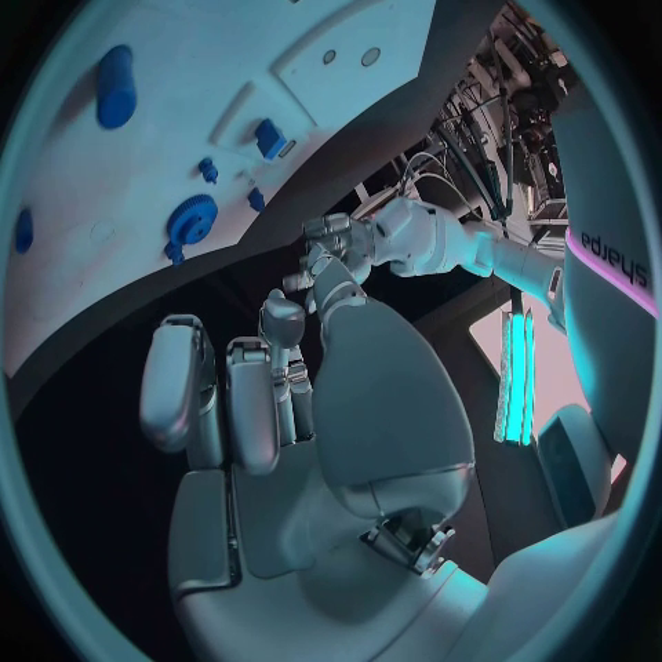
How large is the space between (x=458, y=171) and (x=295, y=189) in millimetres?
1412

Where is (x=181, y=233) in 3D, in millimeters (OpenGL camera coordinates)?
(-155, 84, -154)

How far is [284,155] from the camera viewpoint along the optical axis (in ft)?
0.60

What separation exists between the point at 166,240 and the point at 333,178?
0.37m

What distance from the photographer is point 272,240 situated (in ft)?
1.72

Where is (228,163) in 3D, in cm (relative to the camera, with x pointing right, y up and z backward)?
(-9.8, 13.6, -14.4)

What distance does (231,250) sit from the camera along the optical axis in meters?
0.35

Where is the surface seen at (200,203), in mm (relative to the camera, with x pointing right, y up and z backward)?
(-129, 106, -150)

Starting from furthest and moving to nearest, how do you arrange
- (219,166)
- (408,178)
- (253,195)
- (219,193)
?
(408,178) > (253,195) > (219,193) > (219,166)

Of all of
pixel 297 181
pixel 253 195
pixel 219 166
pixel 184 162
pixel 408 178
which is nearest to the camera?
pixel 184 162

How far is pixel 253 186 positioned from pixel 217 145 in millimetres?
110

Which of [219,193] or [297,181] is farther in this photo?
[297,181]

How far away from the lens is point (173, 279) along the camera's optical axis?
25.2 centimetres

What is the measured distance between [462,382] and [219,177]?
2.34m

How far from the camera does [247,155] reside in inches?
5.71

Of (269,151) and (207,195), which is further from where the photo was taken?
(207,195)

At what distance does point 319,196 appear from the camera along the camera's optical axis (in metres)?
0.45

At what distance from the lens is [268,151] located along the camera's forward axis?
0.412ft

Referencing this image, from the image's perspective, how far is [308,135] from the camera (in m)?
0.18

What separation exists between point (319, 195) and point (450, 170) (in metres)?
1.28

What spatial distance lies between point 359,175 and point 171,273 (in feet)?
1.70

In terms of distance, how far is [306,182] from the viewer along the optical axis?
32.3cm
